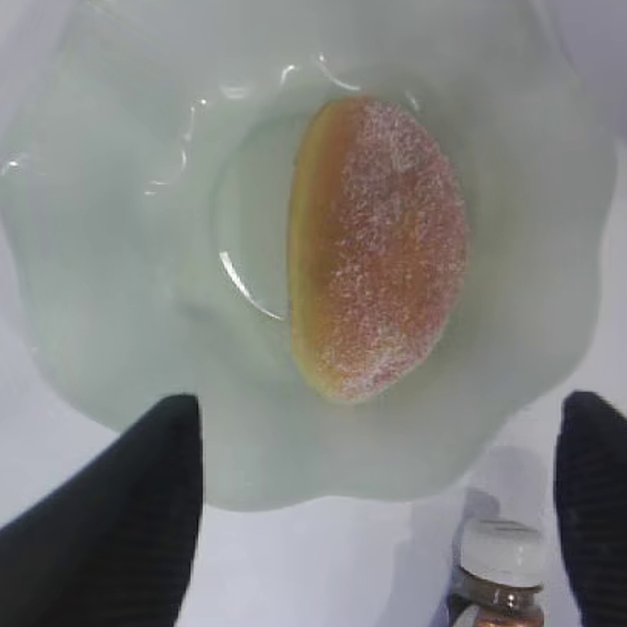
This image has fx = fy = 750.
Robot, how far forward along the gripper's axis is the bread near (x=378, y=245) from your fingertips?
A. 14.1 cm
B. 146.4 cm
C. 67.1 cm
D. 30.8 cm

A

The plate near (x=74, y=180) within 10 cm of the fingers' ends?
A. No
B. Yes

A

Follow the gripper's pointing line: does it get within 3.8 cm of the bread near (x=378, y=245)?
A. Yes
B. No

A

